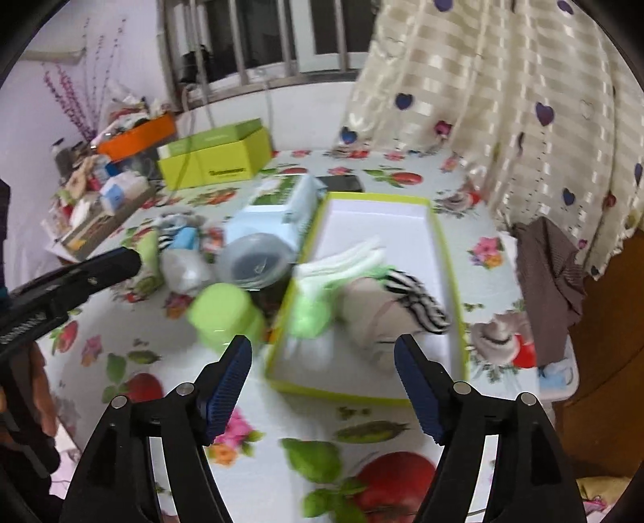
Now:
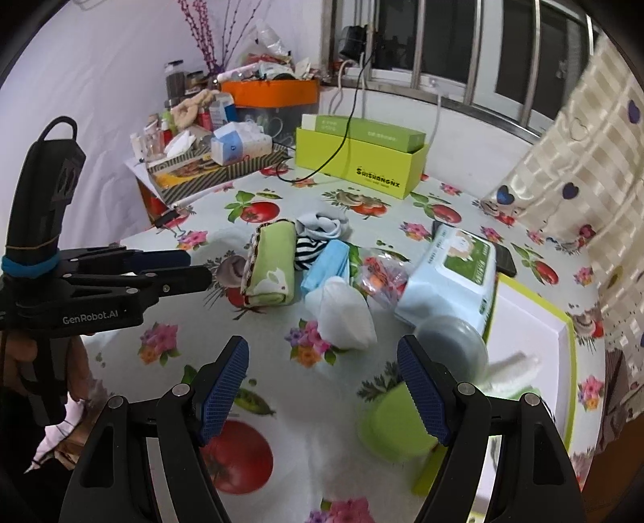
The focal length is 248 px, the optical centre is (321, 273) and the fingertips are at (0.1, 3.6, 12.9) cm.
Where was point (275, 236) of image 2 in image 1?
[144, 243]
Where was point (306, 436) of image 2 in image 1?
[182, 364]
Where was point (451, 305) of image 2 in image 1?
[257, 228]
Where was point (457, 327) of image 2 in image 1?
[249, 239]
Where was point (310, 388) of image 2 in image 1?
[179, 331]
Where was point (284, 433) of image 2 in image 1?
[170, 368]
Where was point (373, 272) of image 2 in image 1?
[213, 237]
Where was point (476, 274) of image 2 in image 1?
[280, 198]
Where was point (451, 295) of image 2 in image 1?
[257, 221]
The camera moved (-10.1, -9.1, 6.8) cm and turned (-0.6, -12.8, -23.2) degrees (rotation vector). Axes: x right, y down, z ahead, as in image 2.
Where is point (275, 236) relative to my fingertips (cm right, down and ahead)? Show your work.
In image 1: (144, 243)
Lens distortion: too large to triangulate
Estimated depth ≈ 27.3 cm
Right of the camera = (x - centre x) · depth / focal length = (275 - 321) · 27.3 / 248 = -5.1 cm
Down from the camera = (y - centre y) · depth / focal length = (236 - 273) · 27.3 / 248 = -4.1 cm
From the fingertips = (right, down, depth) - fingertips = (-5.1, -4.1, 27.3) - (0.1, 3.6, 12.9) = (-5.2, -7.7, 14.4) cm
Between the fingers? no
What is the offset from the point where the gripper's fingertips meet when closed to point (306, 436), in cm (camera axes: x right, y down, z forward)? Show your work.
In image 1: (182, 364)
Lens distortion: too large to triangulate
Estimated depth ≈ 16.3 cm
Right of the camera ≈ -1.2 cm
Down from the camera ≈ 12.7 cm
From the fingertips = (right, down, depth) - fingertips = (-1.2, 12.7, 16.3) - (0.1, 3.6, 12.9) = (-1.3, 9.1, 3.4) cm
Between the fingers? no
